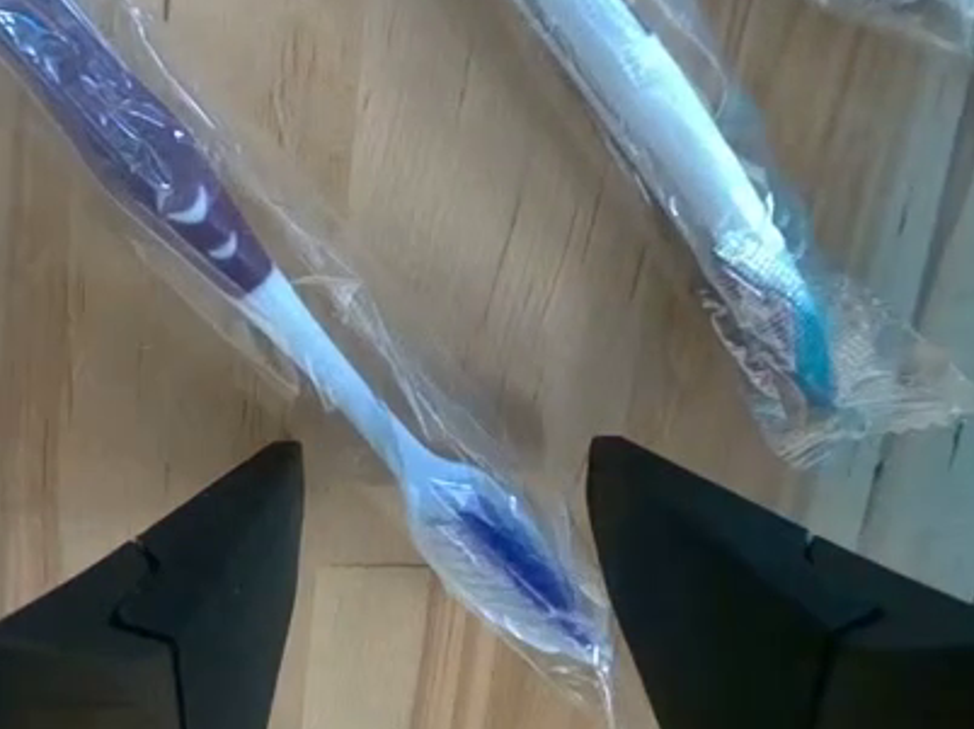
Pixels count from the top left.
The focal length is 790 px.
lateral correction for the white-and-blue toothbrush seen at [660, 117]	right
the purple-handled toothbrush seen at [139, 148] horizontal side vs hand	left
